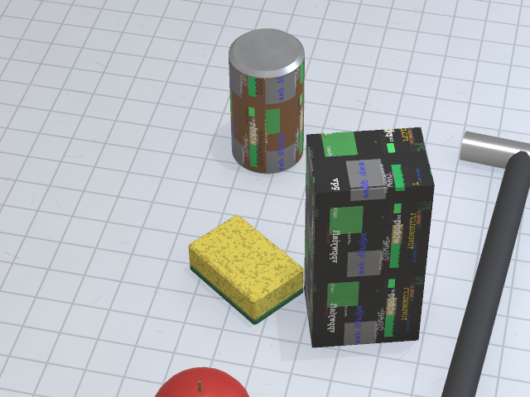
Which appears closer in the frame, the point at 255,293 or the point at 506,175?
the point at 255,293

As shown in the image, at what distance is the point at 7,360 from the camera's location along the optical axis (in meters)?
1.17

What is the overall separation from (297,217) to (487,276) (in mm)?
182

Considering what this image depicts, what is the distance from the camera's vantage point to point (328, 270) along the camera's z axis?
43.59 inches

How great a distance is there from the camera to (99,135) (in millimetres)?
1355

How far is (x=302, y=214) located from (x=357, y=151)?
213 mm

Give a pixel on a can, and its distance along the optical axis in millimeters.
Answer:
(267, 100), 1248 millimeters

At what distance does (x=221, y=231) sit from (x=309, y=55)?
0.28 m

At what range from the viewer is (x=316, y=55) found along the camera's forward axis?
1.44 meters

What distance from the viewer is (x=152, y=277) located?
1.23 meters

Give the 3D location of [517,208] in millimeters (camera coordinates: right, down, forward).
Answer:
(217, 8, 1250)

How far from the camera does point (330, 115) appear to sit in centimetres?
137.2

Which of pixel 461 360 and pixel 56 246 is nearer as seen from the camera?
pixel 461 360

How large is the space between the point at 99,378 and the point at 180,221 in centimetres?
18.3

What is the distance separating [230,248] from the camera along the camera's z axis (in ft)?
3.97

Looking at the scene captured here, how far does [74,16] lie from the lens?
148.1 cm

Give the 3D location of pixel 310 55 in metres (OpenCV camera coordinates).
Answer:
(0.045, -0.141, 1.434)

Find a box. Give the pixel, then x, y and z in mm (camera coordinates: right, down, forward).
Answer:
(366, 235), at (76, 28, 1083)

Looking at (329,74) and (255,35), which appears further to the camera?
(329,74)
